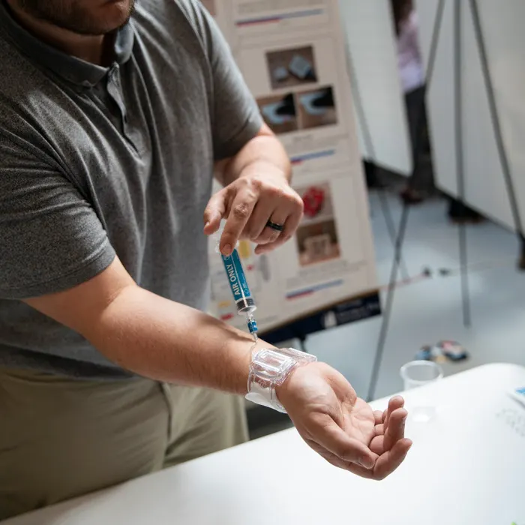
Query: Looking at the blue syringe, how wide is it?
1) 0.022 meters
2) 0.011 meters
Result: 1
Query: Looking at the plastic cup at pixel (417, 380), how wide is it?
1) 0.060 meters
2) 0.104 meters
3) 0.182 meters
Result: 1
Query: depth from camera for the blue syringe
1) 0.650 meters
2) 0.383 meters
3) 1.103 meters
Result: 3
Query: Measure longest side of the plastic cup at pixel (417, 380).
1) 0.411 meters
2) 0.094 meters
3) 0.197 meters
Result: 2
